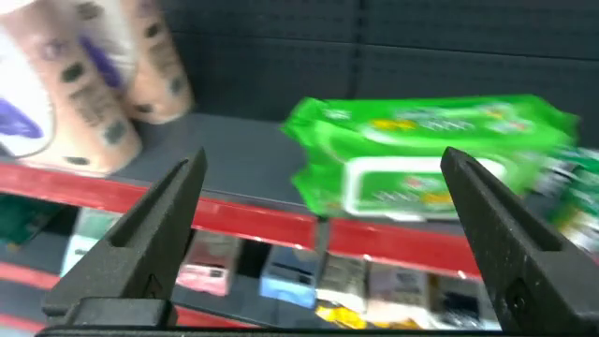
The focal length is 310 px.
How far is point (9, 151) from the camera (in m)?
0.354
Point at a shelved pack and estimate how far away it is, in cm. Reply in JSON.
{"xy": [67, 131], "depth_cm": 31.3}
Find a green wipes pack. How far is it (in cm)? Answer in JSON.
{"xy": [375, 141], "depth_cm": 23.7}
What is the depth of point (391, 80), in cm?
52.8
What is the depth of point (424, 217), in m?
0.298
